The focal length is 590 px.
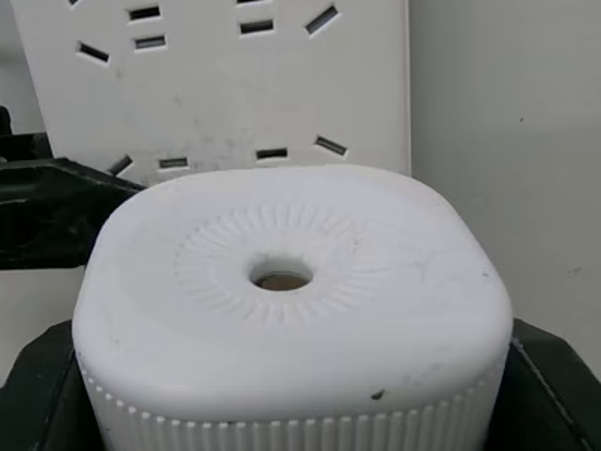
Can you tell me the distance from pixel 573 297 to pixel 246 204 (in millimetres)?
147

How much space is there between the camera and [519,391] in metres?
0.077

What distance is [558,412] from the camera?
0.228ft

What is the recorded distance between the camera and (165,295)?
0.073 m

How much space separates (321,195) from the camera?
9.6 centimetres

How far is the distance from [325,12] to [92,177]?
6.3 cm

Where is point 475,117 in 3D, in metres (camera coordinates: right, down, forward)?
(0.052, -0.032, 0.184)

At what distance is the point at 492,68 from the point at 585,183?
0.044 meters

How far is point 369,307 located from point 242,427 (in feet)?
0.069

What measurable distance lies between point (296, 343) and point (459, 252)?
2.9 centimetres

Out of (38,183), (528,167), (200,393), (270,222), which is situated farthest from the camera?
(528,167)

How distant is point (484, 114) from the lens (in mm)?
183

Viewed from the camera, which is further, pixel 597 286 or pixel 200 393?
pixel 597 286

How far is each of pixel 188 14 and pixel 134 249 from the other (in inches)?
2.65

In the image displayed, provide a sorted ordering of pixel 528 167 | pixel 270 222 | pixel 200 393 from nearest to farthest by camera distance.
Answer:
pixel 200 393, pixel 270 222, pixel 528 167

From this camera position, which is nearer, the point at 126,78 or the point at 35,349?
the point at 35,349

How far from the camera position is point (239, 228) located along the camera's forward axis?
89 mm

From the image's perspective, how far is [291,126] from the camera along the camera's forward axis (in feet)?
0.456

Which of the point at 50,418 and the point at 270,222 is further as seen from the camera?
the point at 270,222

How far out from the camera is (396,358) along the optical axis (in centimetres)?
6.5

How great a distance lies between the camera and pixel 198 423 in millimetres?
61

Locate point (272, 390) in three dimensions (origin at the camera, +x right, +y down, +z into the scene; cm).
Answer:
(-0.3, 1.8, 6.1)

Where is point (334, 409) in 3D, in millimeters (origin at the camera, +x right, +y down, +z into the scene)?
(4, 20, 62)
